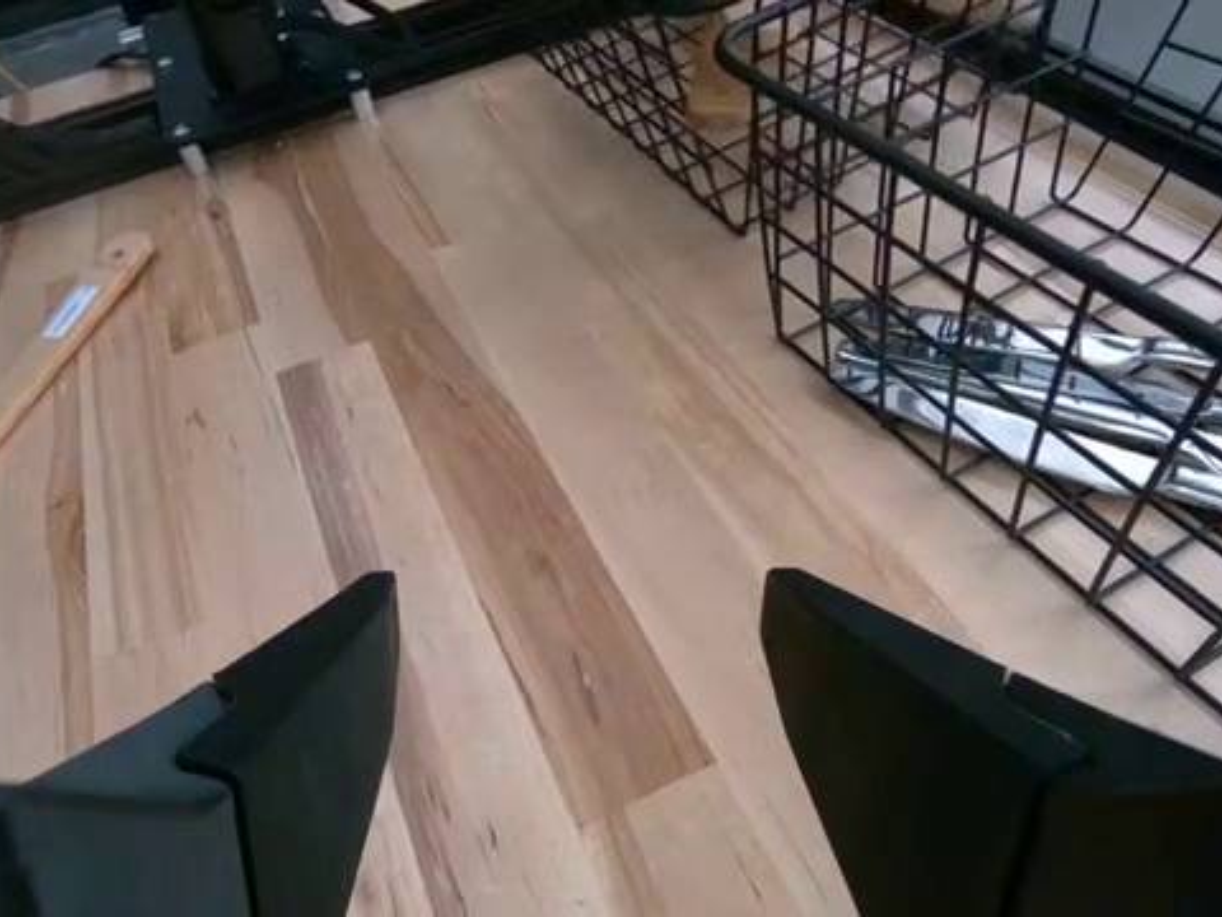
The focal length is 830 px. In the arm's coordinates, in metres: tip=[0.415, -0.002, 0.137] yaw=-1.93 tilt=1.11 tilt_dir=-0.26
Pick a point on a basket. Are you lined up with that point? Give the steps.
Basket: at (996, 217)
Spot straight below the gripper: (670, 898)
Gap right in the image ≈ 0.093 m
Gap up in the image ≈ 0.103 m
Image right, in the arm's axes = (cos(yaw), sin(yaw)) = (cos(-1.93), sin(-1.93)) = (-0.352, -0.936)
Image up, in the arm's axes = (-sin(yaw), cos(yaw)) = (0.936, -0.352)
Move = gap right · image right + gap up · image up = 0.093 · (-0.352, -0.936) + 0.103 · (0.936, -0.352) = (0.064, -0.123) m
Target = tip + move = (0.415, -0.002) + (0.064, -0.123) = (0.479, -0.125) m
Distance to move = √(0.064² + (-0.123)²) = 0.139 m
Lined up (within 0.02 m)? 0.139 ≥ 0.02, so no
